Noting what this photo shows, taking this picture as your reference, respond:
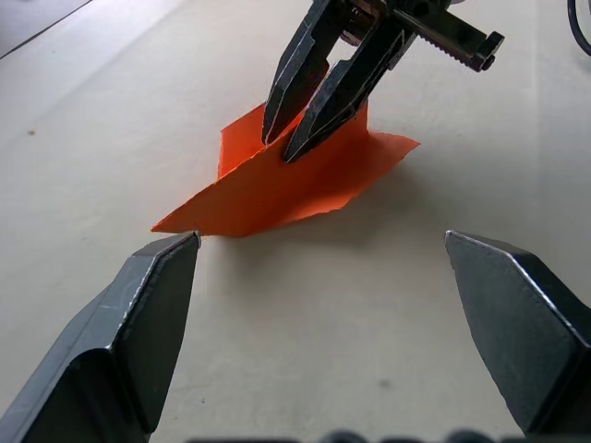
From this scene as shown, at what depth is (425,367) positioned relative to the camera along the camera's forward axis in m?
0.143

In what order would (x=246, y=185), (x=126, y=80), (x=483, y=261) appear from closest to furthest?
(x=483, y=261) → (x=246, y=185) → (x=126, y=80)

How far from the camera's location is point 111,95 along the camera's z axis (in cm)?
23.2

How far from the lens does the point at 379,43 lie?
0.157 meters

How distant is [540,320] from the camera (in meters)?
0.065

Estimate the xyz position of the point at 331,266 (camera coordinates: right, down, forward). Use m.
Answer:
(0.017, 0.021, 0.168)

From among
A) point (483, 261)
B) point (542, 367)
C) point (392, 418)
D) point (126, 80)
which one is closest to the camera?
point (542, 367)

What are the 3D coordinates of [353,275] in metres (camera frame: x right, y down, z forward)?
(0.026, 0.025, 0.165)

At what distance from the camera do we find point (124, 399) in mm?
63

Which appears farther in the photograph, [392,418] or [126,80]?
[126,80]

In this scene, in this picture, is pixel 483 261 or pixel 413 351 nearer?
pixel 483 261

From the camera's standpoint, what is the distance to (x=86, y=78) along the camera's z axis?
0.240 metres

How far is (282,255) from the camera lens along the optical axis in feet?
0.556

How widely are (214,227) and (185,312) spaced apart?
0.258 feet

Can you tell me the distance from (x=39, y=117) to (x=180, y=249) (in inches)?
7.76

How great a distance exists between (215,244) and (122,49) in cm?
18.5

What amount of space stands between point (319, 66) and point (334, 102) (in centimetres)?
2.8

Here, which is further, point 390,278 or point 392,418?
point 390,278

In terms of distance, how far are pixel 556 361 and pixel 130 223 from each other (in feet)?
0.573

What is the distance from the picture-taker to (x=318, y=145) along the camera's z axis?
172mm

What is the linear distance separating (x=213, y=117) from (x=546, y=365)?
207mm

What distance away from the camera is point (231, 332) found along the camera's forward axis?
14.9 cm

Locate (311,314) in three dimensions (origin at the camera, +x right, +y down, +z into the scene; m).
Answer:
(0.007, 0.040, 0.156)
